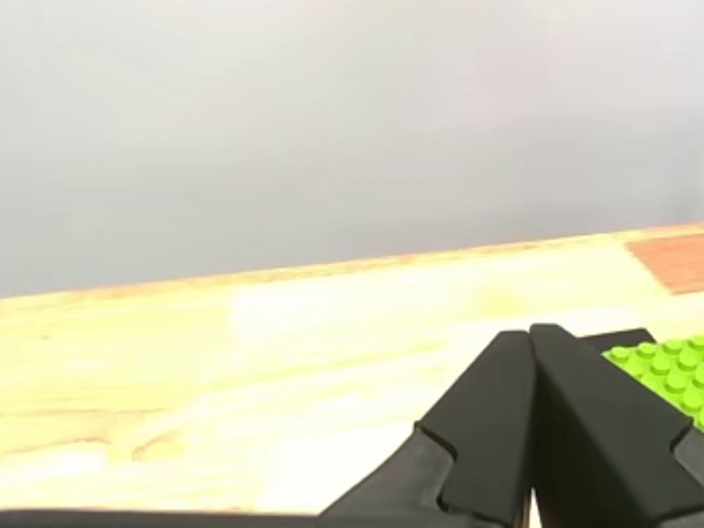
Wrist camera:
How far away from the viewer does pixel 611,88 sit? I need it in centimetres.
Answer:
Maybe 107.0 cm.
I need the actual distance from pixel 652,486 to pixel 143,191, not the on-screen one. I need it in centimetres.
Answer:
Approximately 102.3 cm.
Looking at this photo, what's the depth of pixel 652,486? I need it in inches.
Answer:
Roughly 2.4 in from the viewpoint.
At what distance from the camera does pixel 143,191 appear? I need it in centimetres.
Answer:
Depth: 103.8 cm.
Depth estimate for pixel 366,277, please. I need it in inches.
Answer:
Roughly 20.4 in.
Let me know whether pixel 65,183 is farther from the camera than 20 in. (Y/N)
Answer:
Y
